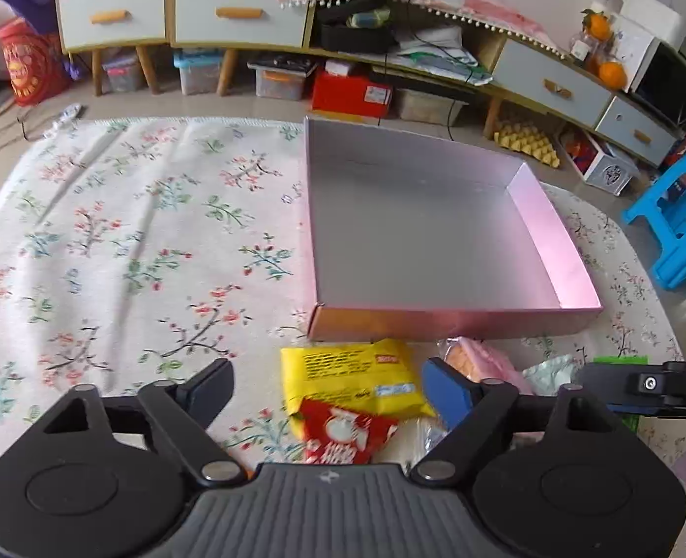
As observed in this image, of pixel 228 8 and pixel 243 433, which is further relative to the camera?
pixel 228 8

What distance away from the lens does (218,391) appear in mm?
116

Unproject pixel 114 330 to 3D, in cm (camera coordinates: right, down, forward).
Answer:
(-15.0, 3.4, 20.6)

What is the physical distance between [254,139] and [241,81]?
0.833 m

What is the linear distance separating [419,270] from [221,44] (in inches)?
35.71

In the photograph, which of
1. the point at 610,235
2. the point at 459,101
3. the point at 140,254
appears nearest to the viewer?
the point at 140,254

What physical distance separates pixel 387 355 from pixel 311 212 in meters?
0.103

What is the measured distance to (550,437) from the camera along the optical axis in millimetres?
66

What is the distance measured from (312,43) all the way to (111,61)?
0.634 m

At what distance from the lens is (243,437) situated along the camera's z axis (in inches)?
7.49

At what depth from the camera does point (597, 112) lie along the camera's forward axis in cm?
94.7

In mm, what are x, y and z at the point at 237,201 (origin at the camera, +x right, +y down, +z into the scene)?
(-87, -64, 291)

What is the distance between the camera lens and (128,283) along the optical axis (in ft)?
0.745

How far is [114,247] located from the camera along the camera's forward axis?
240 mm

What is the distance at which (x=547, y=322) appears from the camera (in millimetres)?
252

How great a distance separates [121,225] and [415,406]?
0.252 meters

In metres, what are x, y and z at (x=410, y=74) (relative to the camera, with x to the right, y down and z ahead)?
(0.196, -0.578, 0.912)

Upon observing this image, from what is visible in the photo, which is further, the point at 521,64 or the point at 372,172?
the point at 521,64

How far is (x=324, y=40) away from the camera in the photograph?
825 mm

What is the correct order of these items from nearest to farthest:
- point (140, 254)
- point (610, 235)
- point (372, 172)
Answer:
point (140, 254) → point (372, 172) → point (610, 235)

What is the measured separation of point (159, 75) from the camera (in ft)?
3.016

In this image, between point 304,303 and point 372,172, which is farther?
point 372,172

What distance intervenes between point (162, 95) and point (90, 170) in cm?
86.3
